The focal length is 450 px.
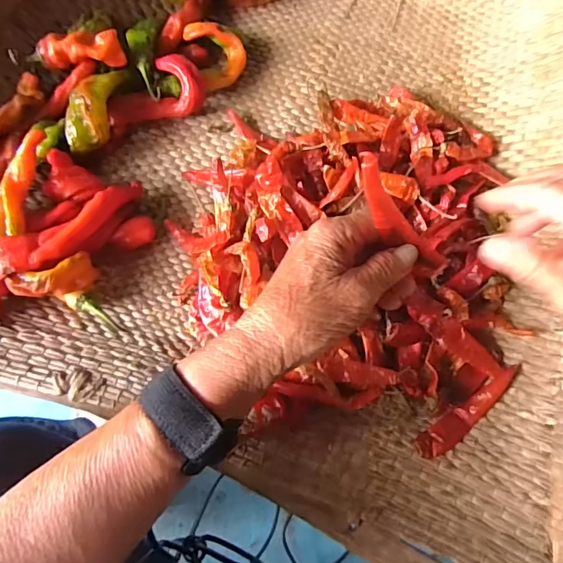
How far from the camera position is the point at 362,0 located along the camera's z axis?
538mm

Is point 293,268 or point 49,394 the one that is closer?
point 293,268

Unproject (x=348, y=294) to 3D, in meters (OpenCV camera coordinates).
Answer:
(0.037, 0.007, 0.245)

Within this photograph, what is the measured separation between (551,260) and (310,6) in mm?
450

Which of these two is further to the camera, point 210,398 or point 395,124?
point 395,124

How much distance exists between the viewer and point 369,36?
1.686 feet

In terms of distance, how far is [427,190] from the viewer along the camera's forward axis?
1.321 ft

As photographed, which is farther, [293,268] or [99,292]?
[99,292]

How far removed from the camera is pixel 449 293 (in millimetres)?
362

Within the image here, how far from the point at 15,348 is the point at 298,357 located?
0.244 meters

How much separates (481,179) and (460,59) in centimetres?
18.1

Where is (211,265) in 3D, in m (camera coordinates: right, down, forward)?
(-0.054, -0.013, 0.364)

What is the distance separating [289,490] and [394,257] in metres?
0.182

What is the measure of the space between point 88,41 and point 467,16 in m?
0.427

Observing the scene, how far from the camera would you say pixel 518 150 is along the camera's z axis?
16.80 inches

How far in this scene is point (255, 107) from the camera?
469 mm

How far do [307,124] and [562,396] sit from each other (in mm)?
333

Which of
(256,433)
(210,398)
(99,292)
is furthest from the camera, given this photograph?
(99,292)

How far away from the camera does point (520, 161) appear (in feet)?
1.378

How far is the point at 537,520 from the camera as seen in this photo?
309mm

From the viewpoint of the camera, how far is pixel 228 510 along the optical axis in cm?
68.3

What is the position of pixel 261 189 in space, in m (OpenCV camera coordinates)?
(-0.016, -0.077, 0.375)

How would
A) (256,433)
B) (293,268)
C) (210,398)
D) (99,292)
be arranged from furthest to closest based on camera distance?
(99,292), (256,433), (293,268), (210,398)
